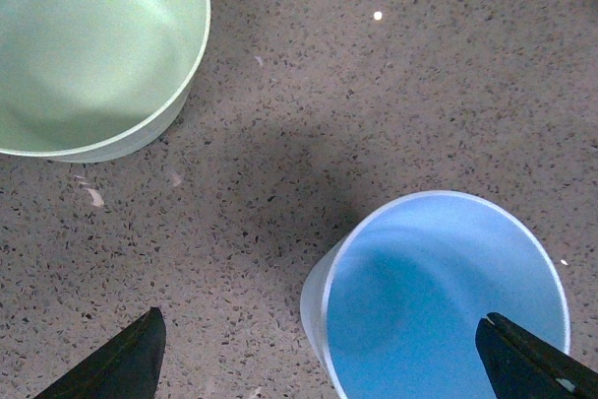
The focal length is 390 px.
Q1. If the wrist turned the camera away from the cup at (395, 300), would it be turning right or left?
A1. left

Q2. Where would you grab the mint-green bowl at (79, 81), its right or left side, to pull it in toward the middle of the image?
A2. right

